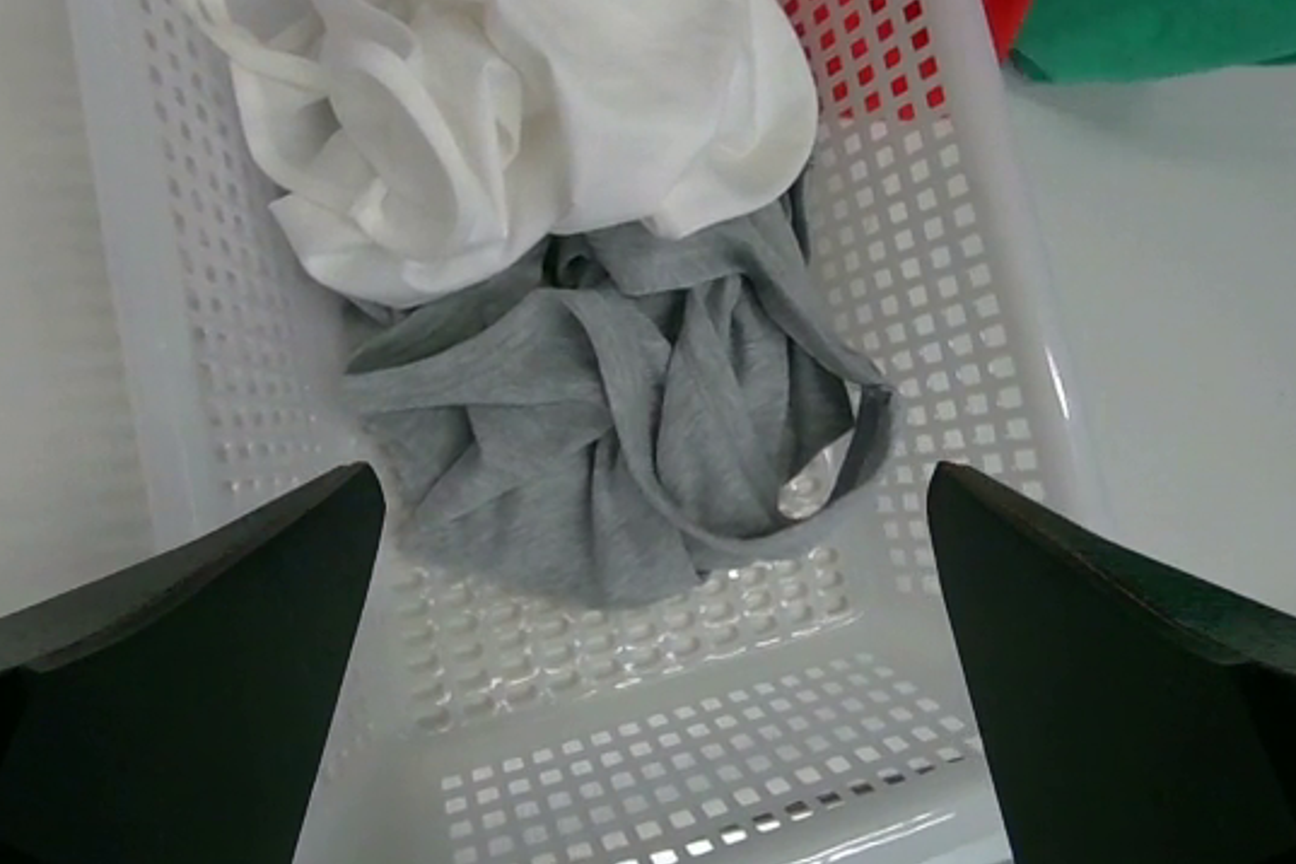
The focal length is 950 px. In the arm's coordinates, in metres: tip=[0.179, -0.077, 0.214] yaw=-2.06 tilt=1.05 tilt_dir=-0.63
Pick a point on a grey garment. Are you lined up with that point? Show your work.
Grey garment: pixel (594, 418)
Going straight down, the gripper lands at: (532, 500)
Gap right in the image ≈ 0.018 m
Gap up in the image ≈ 0.026 m
Image right, in the arm's axes = (cos(yaw), sin(yaw)) = (cos(-2.06), sin(-2.06)) = (-0.470, -0.883)
Image up, in the arm's axes = (-sin(yaw), cos(yaw)) = (0.883, -0.470)
Move = gap right · image right + gap up · image up = 0.018 · (-0.470, -0.883) + 0.026 · (0.883, -0.470) = (0.014, -0.028) m
Target = tip + move = (0.179, -0.077) + (0.014, -0.028) = (0.193, -0.105) m
Length of the move = √(0.014² + (-0.028)²) = 0.031 m
Lined up (within 0.02 m)? 0.031 ≥ 0.02, so no
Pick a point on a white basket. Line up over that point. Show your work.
White basket: pixel (744, 749)
Going straight down, the gripper lands at: (532, 500)
Gap right in the image ≈ 0.067 m
Gap up in the image ≈ -0.082 m
Image right, in the arm's axes = (cos(yaw), sin(yaw)) = (cos(-2.06), sin(-2.06)) = (-0.470, -0.883)
Image up, in the arm's axes = (-sin(yaw), cos(yaw)) = (0.883, -0.470)
Move = gap right · image right + gap up · image up = 0.067 · (-0.470, -0.883) + (-0.082) · (0.883, -0.470) = (-0.104, -0.021) m
Target = tip + move = (0.179, -0.077) + (-0.104, -0.021) = (0.075, -0.098) m
Length of the move = √((-0.104)² + (-0.021)²) = 0.106 m
Lined up before moving (within 0.02 m)? 0.106 ≥ 0.02, so no
